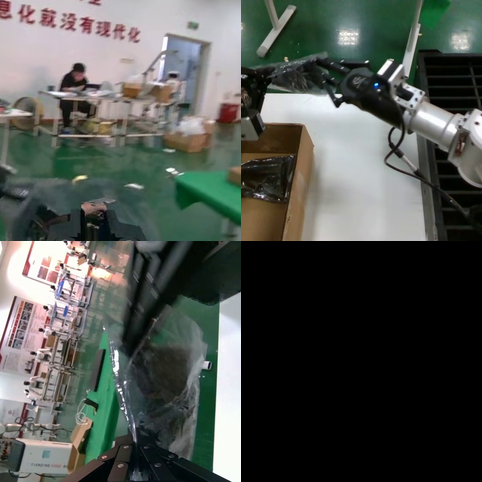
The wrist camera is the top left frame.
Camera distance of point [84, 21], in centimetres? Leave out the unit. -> 622.7
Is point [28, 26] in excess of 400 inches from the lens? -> nope
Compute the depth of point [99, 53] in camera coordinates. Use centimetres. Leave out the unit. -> 662.0
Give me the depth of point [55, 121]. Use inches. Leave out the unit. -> 201.8
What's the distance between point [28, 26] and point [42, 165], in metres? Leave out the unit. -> 2.969
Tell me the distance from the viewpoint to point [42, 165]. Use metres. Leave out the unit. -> 3.674
